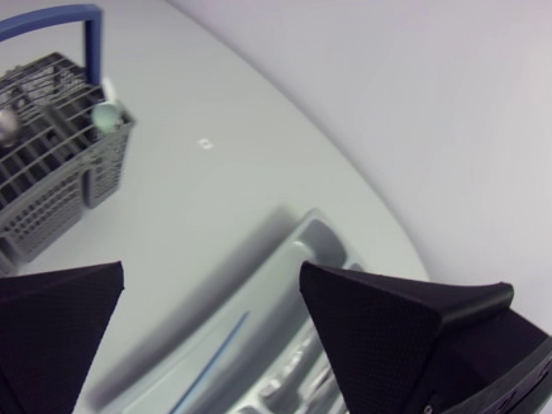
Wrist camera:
Is the drawer organizer near <258, 300> nearer the camera than the surface at <433, 89> is?
=> Yes.
Tell me how far into the scene the surface at <455, 225> sits, measured from the camera. A rough figure will do. Don't use digits.
=> Five hundred forty-six millimetres.
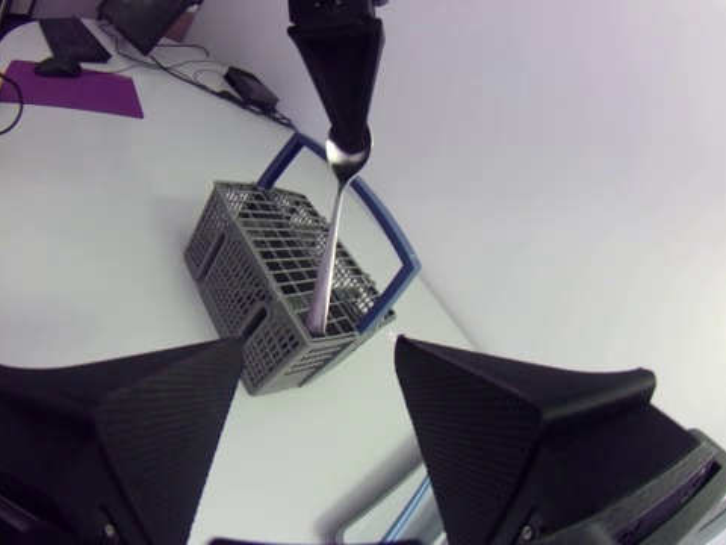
Is the surface at <469, 339> nearer the camera than the surface at <145, 143> is?
=> No.
Tell me how far into the scene the surface at <221, 512> sits, measured from the camera. A rough figure will do. Don't use digits.
=> Two hundred twenty-five millimetres.
